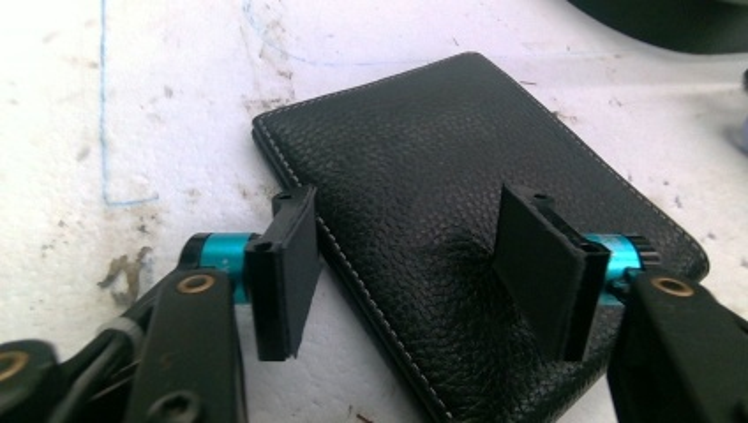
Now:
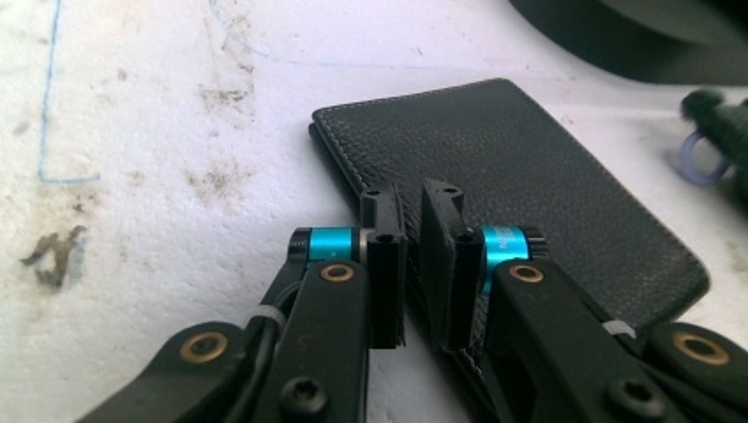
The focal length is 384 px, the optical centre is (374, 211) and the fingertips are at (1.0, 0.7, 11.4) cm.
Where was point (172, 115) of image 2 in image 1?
[219, 129]
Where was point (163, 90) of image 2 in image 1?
[208, 104]
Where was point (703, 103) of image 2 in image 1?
out of view
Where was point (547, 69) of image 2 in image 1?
[590, 49]
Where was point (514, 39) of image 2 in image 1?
[552, 20]
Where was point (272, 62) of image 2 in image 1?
[310, 66]
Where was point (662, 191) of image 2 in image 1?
[725, 171]
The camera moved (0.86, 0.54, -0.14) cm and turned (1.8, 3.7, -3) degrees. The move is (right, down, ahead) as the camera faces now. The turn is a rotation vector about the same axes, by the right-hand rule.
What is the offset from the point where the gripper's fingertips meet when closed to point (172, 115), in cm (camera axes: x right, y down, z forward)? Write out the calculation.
In image 1: (219, 129)
Lens distortion: small
Corrected for the turn = (219, 129) rotated by (-1.8, -3.7, 3) degrees = (195, 131)
Shift in x = 195 − 172 = 23 px
Pixels from centre = 195 − 374 = -179 px
Depth = (focal length × move right − pixels from centre × move ahead) ÷ shift = (384 × 0.86 − (-179) × (-0.14)) ÷ 23 = (330.24 − 25.06) ÷ 23 = 305.18 ÷ 23 = 13.3 cm
Right of the camera = (x − centre x) × depth ÷ focal length = (172 − 374) × 13.3 ÷ 384 = -7.0 cm
Down from the camera = (y − centre y) × depth ÷ focal length = (115 − 211) × 13.3 ÷ 384 = -3.3 cm
Offset = (right, down, depth) − fingertips = (-7.0, -3.3, 13.3) − (1.0, 0.7, 11.4) = (-8.0, -4.0, 1.9) cm
Is that point where the fingertips would close? no
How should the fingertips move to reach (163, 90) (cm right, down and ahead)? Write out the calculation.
In image 1: (208, 104)
Lens distortion: small
Corrected for the turn = (208, 104) rotated by (-1.8, -3.7, 3) degrees = (185, 105)
Shift in x = 185 − 163 = 22 px
Pixels from centre = 185 − 374 = -189 px
Depth = (focal length × move right − pixels from centre × move ahead) ÷ shift = (384 × 0.86 − (-189) × (-0.14)) ÷ 22 = (330.24 − 26.46) ÷ 22 = 303.78 ÷ 22 = 13.8 cm
Right of the camera = (x − centre x) × depth ÷ focal length = (163 − 374) × 13.8 ÷ 384 = -7.6 cm
Down from the camera = (y − centre y) × depth ÷ focal length = (90 − 211) × 13.8 ÷ 384 = -4.3 cm
Offset = (right, down, depth) − fingertips = (-7.6, -4.3, 13.8) − (1.0, 0.7, 11.4) = (-8.6, -5.0, 2.4) cm
Is that point where the fingertips would close? no
